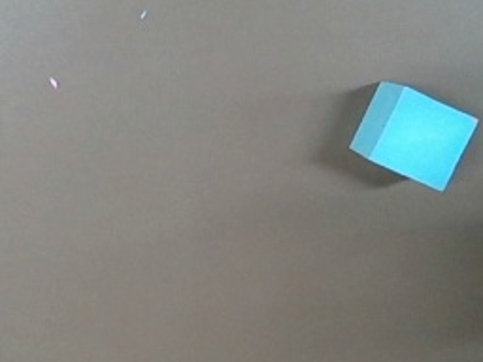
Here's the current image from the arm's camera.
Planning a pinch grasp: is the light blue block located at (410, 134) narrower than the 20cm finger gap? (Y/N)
Y.
